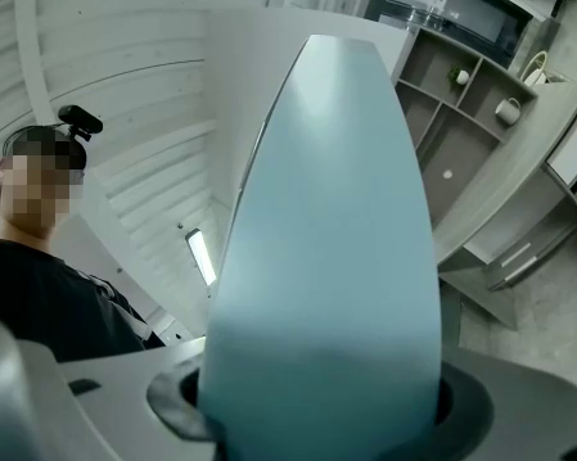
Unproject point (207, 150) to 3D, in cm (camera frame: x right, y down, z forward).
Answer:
(-94.4, -91.7, 211.6)

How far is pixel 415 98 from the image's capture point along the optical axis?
29.70 inches

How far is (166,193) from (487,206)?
2596mm

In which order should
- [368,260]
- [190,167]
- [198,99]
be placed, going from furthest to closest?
[190,167] > [198,99] > [368,260]

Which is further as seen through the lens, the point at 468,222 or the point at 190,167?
the point at 190,167

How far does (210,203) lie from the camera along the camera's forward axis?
8.817ft

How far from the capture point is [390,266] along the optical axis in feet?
0.199

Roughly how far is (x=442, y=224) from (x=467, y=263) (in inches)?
11.38

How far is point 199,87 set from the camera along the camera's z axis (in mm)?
1577

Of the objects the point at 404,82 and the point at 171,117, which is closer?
the point at 404,82

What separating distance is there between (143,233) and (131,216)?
291 mm

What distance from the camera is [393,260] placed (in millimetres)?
61

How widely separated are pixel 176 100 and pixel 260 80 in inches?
33.09

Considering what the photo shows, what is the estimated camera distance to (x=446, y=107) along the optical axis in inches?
26.90

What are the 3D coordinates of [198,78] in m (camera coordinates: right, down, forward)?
(-0.869, -1.410, 1.504)

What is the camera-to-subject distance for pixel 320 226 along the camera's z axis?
0.219 ft

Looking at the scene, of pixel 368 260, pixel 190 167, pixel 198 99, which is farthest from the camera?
pixel 190 167

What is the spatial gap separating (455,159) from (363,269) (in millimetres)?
1195

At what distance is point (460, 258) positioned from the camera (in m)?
0.867

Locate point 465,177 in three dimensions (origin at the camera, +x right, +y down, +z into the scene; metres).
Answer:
(0.960, -0.303, 0.796)

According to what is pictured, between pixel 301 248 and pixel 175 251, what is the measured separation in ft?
9.767

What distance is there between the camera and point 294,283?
0.199ft
